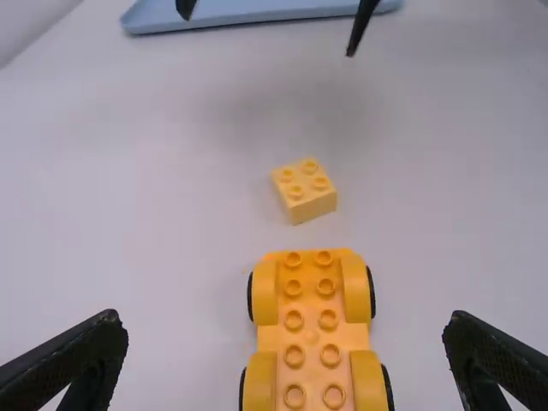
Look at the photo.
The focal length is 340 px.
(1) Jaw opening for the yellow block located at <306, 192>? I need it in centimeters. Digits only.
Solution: 3.2
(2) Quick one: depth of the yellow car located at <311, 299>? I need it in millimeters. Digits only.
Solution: 163
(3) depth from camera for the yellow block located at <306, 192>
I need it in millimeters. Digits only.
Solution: 209
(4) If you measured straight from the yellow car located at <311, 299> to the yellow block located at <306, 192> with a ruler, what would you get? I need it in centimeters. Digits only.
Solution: 7.1
